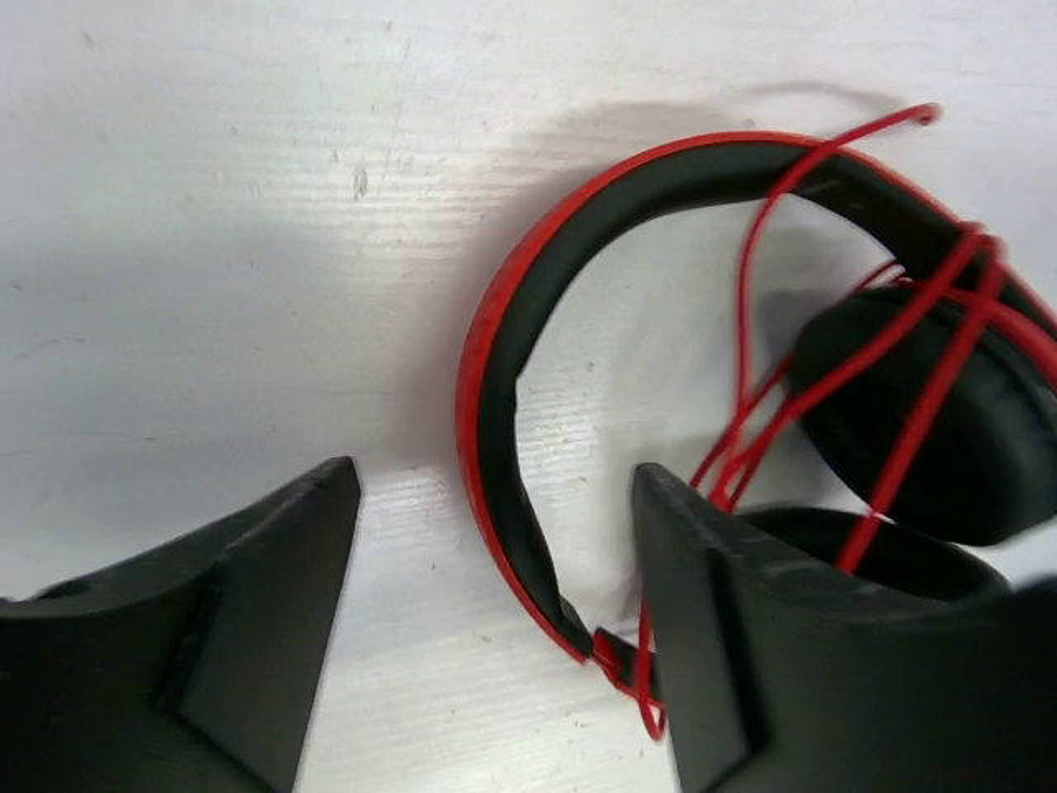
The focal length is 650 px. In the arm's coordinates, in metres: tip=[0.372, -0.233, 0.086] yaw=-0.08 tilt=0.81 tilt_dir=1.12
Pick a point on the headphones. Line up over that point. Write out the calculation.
Headphones: at (514, 316)
Where the gripper would land: (451, 444)
Error right in the picture ≈ 0.015 m
Error up in the picture ≈ 0.036 m
Picture right, in the arm's axes = (cos(yaw), sin(yaw)) = (cos(-0.08), sin(-0.08)) = (0.997, -0.080)
Picture up, in the arm's axes = (-sin(yaw), cos(yaw)) = (0.080, 0.997)
Move = error right × picture right + error up × picture up = 0.015 × (0.997, -0.080) + 0.036 × (0.080, 0.997) = (0.018, 0.035) m
Goal = tip + move = (0.372, -0.233) + (0.018, 0.035) = (0.390, -0.198) m
Length of the move = √(0.018² + 0.035²) = 0.039 m
Lined up before the move (within 0.02 m)? 0.039 ≥ 0.02, so no
